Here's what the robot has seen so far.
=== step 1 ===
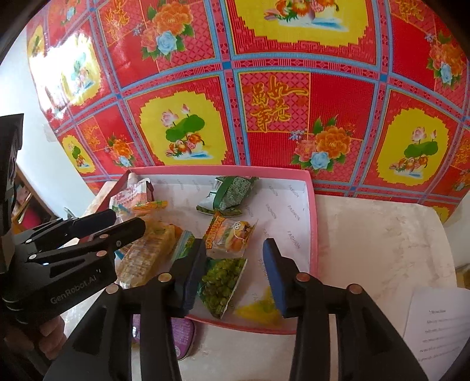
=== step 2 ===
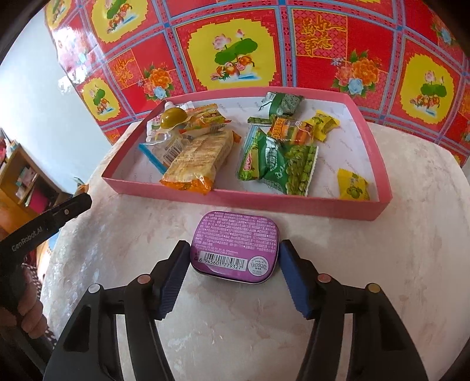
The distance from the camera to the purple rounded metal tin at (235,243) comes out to 11.4 centimetres.
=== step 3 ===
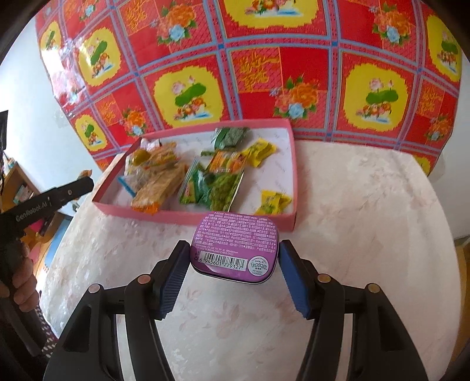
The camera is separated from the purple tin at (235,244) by 11.3 centimetres.
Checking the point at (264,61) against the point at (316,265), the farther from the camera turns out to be the point at (264,61).
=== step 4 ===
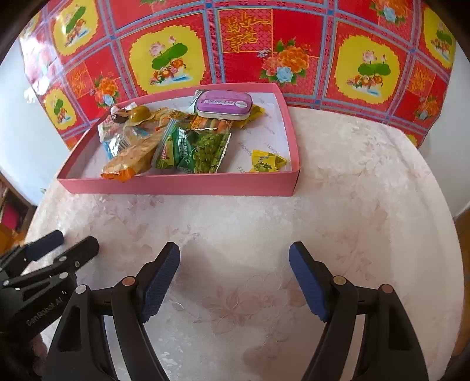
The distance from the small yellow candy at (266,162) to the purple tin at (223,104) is 8.1 centimetres.
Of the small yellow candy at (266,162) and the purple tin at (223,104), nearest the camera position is the small yellow candy.
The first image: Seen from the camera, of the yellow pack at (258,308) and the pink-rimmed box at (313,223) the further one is the pink-rimmed box.
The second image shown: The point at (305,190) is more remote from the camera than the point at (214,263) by 2.5 centimetres.
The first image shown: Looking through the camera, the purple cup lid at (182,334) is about 11.3 centimetres away.
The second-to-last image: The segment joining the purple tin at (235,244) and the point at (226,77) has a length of 22.3 centimetres.
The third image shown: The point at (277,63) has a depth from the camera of 18.5 centimetres.
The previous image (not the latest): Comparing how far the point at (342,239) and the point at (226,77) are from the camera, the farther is the point at (226,77).
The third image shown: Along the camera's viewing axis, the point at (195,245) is 11.6 centimetres out.
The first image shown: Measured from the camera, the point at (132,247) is 16.1 centimetres away.
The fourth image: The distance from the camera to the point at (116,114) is 17.9 centimetres.
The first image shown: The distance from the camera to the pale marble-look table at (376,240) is 15.4 centimetres.
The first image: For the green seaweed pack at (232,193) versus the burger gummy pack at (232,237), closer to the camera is the burger gummy pack.
